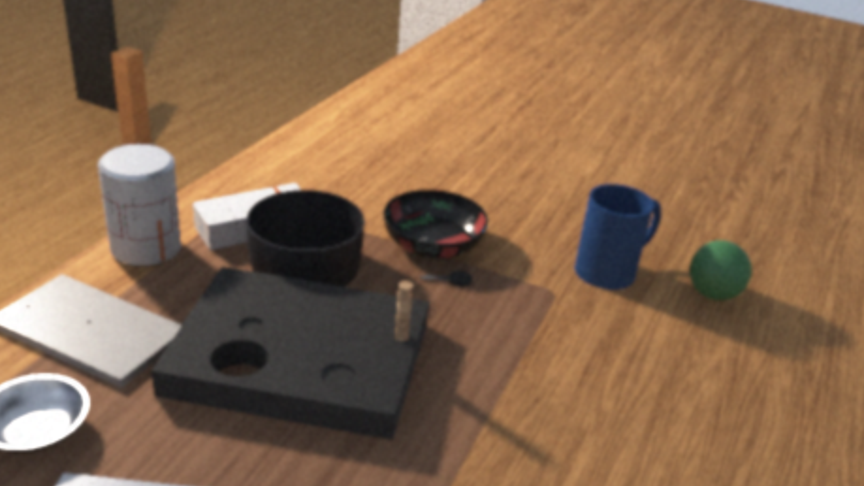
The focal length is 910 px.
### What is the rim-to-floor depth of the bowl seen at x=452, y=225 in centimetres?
3 centimeters

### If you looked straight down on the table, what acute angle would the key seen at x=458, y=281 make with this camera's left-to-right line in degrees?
13 deg

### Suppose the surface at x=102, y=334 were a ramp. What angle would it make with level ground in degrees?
0 deg

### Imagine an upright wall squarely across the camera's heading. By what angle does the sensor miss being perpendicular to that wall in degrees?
57 deg

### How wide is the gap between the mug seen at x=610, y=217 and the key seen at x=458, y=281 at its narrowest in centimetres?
12 centimeters

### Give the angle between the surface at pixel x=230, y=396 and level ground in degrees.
89 deg

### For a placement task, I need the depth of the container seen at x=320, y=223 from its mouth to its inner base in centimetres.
6 centimeters

